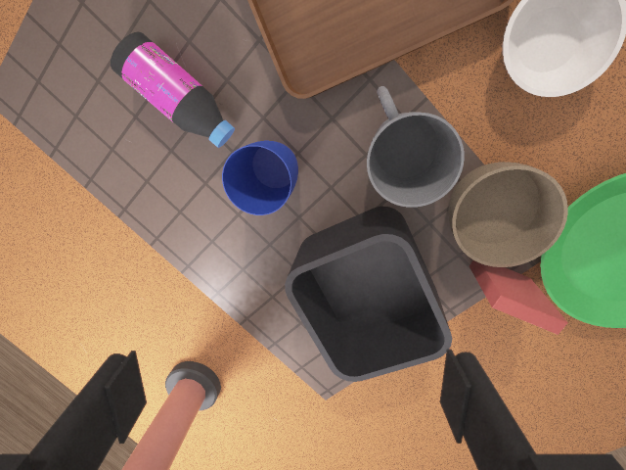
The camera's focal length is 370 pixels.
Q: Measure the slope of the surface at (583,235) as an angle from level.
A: 0 degrees
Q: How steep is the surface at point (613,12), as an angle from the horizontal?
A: 70 degrees
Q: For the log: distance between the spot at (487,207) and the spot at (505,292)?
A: 4.2 inches
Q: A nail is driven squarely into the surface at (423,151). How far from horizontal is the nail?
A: 90 degrees
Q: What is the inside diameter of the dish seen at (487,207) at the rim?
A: 4.3 inches
